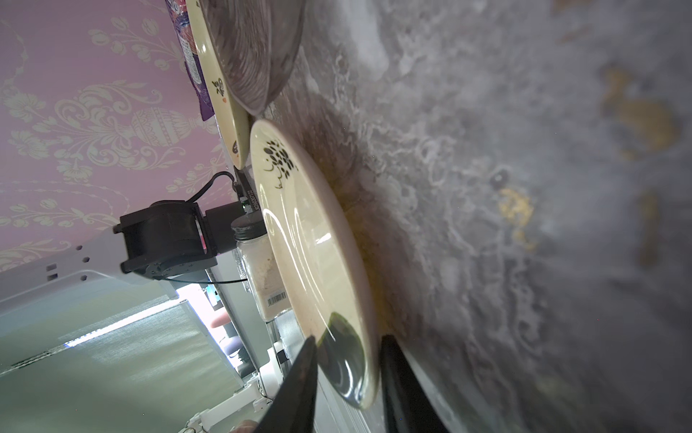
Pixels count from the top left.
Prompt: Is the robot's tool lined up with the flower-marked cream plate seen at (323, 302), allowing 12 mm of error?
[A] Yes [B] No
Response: B

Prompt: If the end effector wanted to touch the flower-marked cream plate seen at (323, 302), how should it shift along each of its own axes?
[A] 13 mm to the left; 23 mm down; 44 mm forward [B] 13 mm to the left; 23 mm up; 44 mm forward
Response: A

